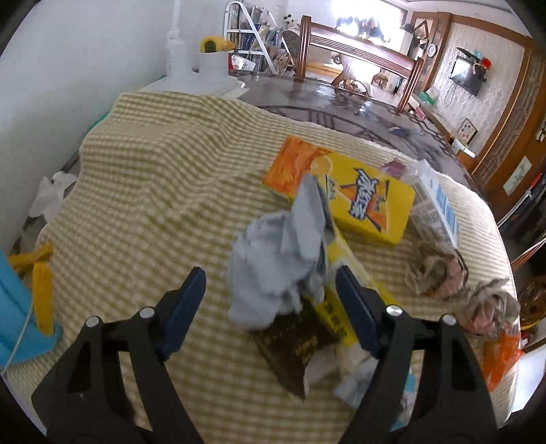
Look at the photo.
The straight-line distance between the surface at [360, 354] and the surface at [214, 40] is 48.0 cm.
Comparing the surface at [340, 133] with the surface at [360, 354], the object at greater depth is the surface at [340, 133].
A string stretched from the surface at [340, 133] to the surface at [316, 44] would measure 41.0 cm.
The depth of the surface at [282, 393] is 11.4 cm.
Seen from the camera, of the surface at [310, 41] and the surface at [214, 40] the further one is the surface at [310, 41].
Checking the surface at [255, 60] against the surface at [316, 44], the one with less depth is the surface at [316, 44].
